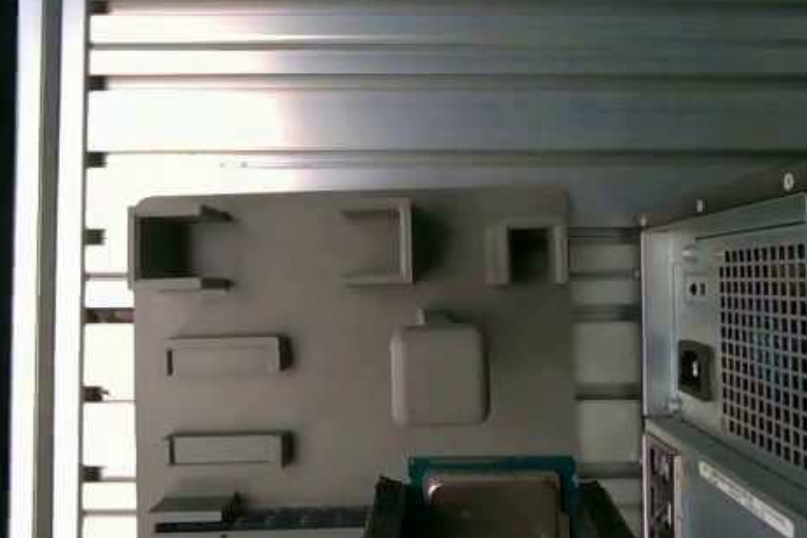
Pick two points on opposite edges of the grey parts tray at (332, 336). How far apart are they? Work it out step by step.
True span ~ 21.5 cm
Opposite edges: (136, 395), (571, 381)
Span in pixels = sqrt((571 - 136)**2 + (395 - 381)**2) = 435 px
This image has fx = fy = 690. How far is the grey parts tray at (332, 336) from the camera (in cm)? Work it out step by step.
Depth = focal length * true span / span in pixels = 690 * 21.5 / 435 = 34.1 cm
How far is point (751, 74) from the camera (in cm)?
35.2
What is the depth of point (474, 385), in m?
0.203
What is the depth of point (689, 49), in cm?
35.3
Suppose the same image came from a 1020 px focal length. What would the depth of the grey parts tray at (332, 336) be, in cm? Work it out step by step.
Depth = focal length * true span / span in pixels = 1020 * 21.5 / 435 = 50.4 cm
